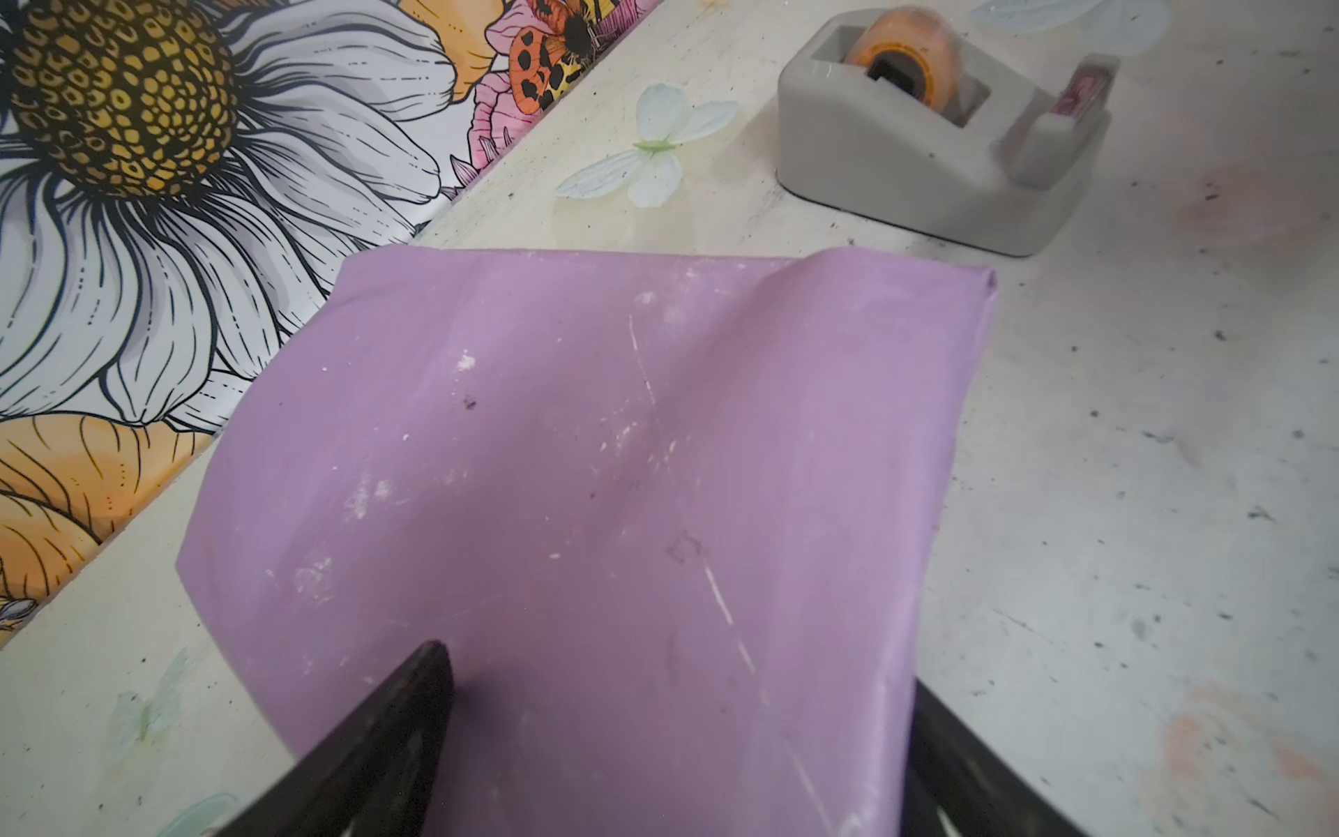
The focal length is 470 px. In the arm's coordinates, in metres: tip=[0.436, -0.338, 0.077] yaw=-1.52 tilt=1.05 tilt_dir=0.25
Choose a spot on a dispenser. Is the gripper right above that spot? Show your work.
Dispenser: at (935, 145)
Going straight down, the gripper lands at: (649, 675)
Gap right in the picture ≈ 0.103 m
Gap up in the picture ≈ 0.160 m
Picture right, in the arm's axes = (cos(yaw), sin(yaw)) = (cos(-1.52), sin(-1.52)) = (0.051, -0.999)
Picture up, in the arm's axes = (-sin(yaw), cos(yaw)) = (0.999, 0.051)
Move = gap right × picture right + gap up × picture up = 0.103 × (0.051, -0.999) + 0.160 × (0.999, 0.051) = (0.165, -0.095) m
New position = tip + move = (0.436, -0.338) + (0.165, -0.095) = (0.601, -0.433) m
Distance to move = √(0.165² + (-0.095)²) = 0.190 m
Lined up (within 0.02 m)? 0.190 ≥ 0.02, so no
